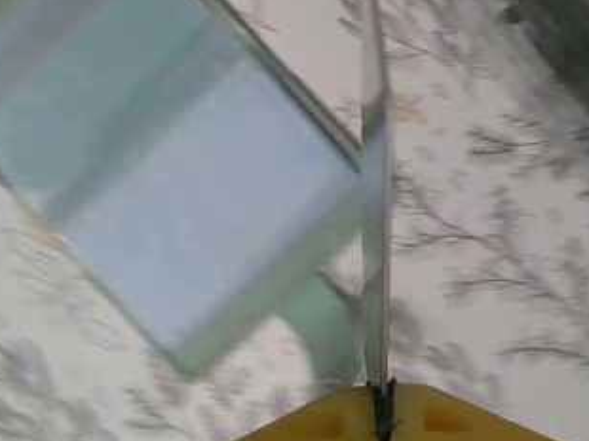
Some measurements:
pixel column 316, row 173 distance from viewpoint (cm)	26.5
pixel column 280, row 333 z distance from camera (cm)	28.1
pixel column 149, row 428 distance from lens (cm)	29.4
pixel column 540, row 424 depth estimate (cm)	27.4
